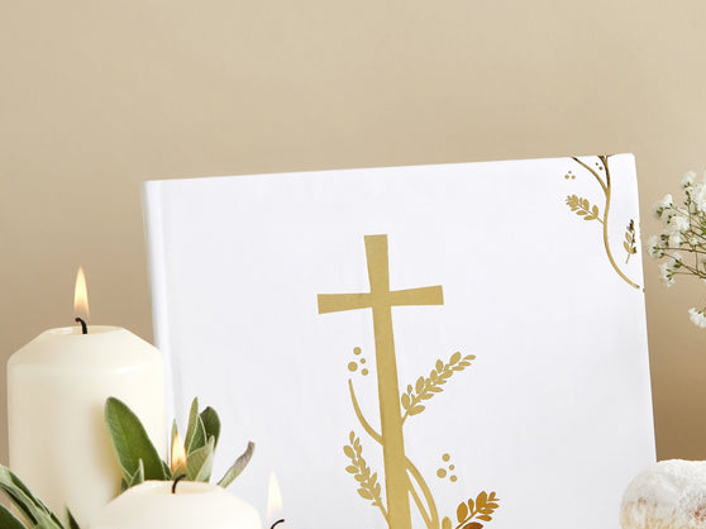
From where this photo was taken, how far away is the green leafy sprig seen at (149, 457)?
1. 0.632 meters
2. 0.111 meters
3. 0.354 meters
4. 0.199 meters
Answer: 1
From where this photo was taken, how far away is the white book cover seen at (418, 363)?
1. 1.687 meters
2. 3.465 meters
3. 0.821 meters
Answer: 3
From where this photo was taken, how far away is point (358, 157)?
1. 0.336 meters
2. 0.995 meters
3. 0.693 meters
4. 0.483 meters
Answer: 2
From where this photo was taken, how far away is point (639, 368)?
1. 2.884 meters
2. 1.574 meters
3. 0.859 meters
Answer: 3
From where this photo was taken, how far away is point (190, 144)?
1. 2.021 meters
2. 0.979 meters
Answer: 2
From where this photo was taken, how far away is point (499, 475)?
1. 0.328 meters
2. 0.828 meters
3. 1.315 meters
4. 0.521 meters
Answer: 2
